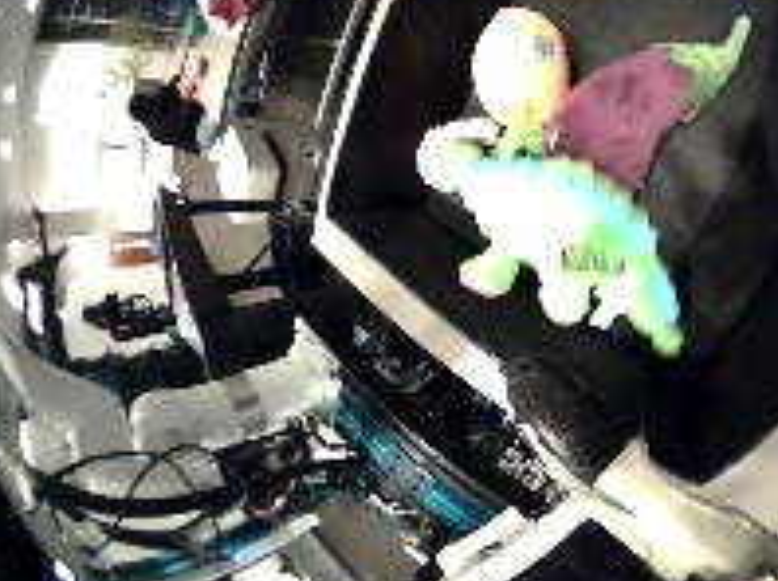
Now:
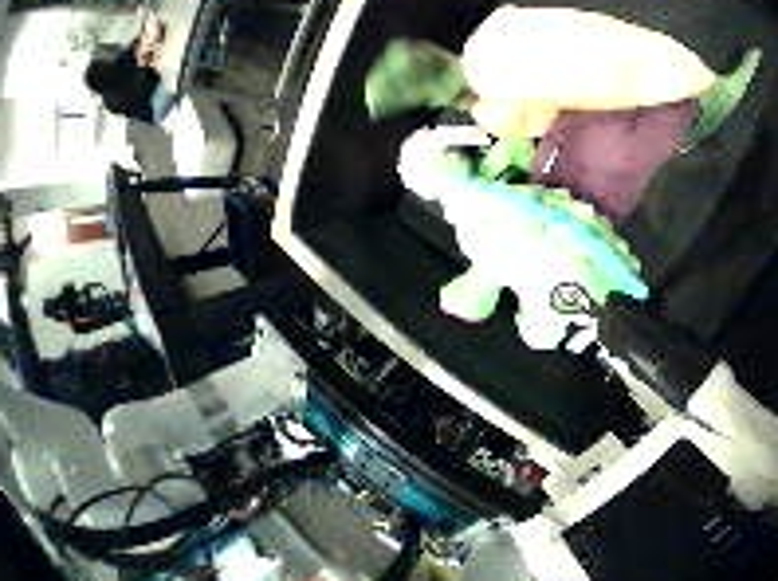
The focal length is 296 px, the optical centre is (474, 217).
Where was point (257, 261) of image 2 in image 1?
[299, 278]
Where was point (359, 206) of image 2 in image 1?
[389, 197]
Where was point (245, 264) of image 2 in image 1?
[288, 284]
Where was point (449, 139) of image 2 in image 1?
[464, 129]
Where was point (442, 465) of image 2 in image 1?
[469, 465]
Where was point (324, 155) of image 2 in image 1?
[355, 150]
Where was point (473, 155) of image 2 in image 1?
[491, 144]
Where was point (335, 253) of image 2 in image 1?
[367, 234]
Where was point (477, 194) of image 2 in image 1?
[489, 170]
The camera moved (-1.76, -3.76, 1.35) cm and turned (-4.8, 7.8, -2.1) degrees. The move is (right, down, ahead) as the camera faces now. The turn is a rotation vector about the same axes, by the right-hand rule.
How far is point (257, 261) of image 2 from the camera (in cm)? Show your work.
Same point in image 1: (299, 278)
Lens distortion: too large to triangulate
Estimated depth ≈ 116.4 cm
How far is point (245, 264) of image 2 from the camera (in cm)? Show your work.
Same point in image 1: (288, 284)
Lens distortion: too large to triangulate
Estimated depth ≈ 118.7 cm
